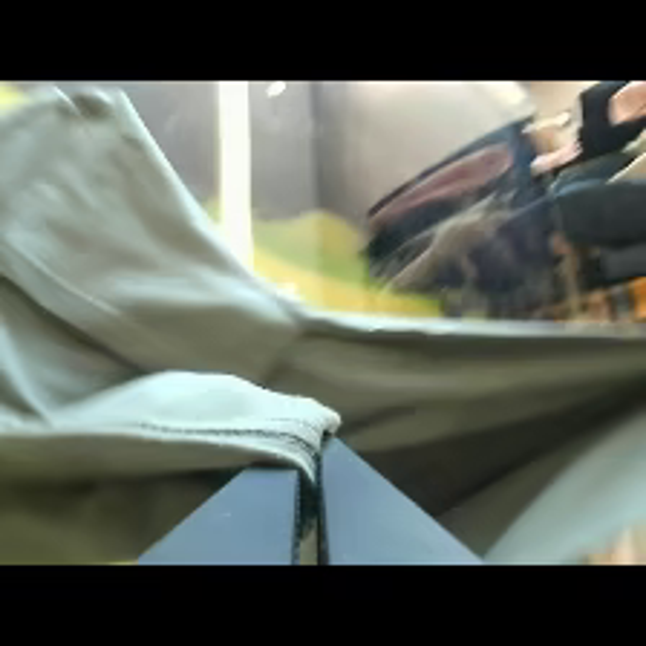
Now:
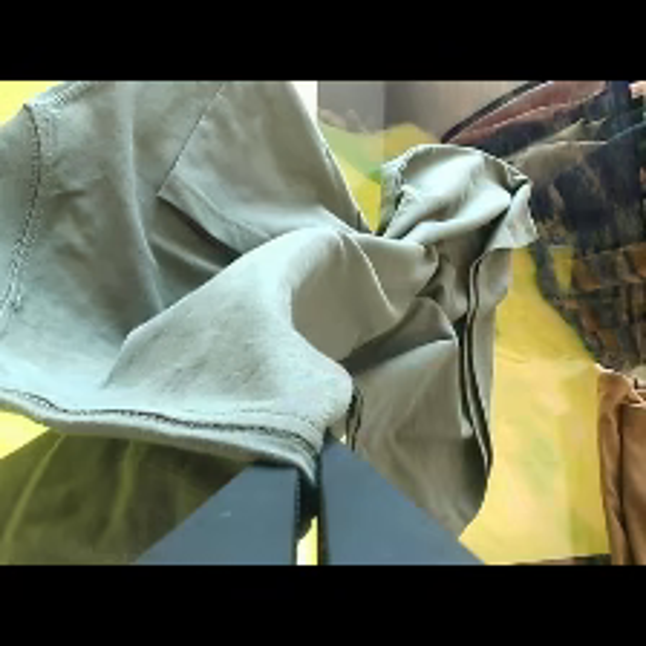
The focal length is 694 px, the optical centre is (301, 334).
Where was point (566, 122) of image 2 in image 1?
[481, 195]
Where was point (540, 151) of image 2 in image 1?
[458, 223]
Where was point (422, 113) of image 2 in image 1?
[342, 195]
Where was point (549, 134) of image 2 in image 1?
[465, 206]
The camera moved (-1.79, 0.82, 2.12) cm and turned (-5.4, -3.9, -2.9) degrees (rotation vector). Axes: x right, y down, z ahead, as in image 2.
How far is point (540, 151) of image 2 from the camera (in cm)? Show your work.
Same point in image 1: (458, 223)
Lens distortion: small
Without the rotation = (458, 223) rotated by (5.4, 3.9, 2.9) degrees = (520, 162)
Disparity in x = 520 − 540 = -20 px
Pixels from centre = 520 − 301 = 219 px
Depth = (focal length × move right − pixels from centre × move ahead) / disparity = (694 × (-1.79) − 219 × 2.12) / (-20) = (-1242.26 − 464.28) / (-20) = -1706.54 / (-20) = 85.3 cm
